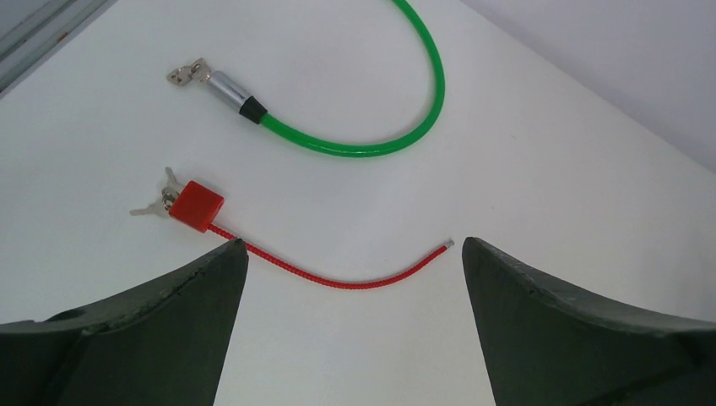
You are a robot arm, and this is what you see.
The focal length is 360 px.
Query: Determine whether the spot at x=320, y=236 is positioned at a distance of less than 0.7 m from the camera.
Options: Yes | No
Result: Yes
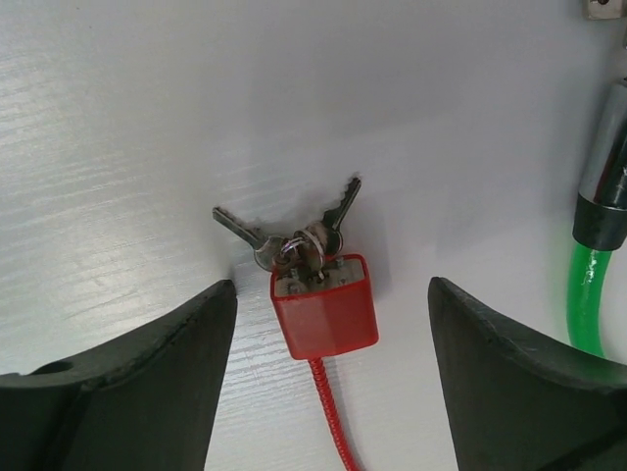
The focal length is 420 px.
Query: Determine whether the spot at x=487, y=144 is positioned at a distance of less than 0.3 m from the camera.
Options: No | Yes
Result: Yes
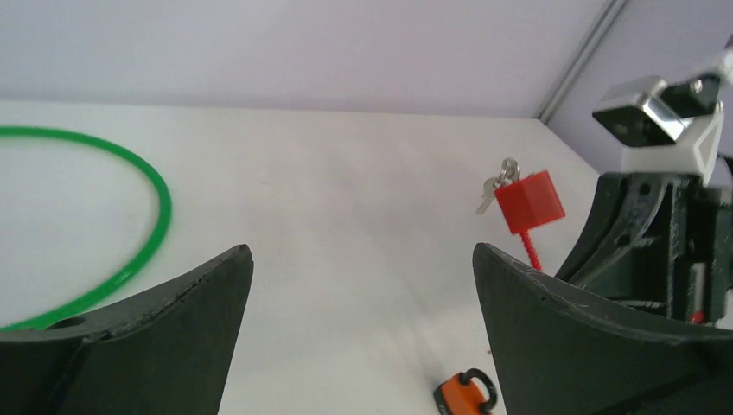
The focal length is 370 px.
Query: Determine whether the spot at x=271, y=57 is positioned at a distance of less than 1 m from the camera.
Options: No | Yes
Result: Yes
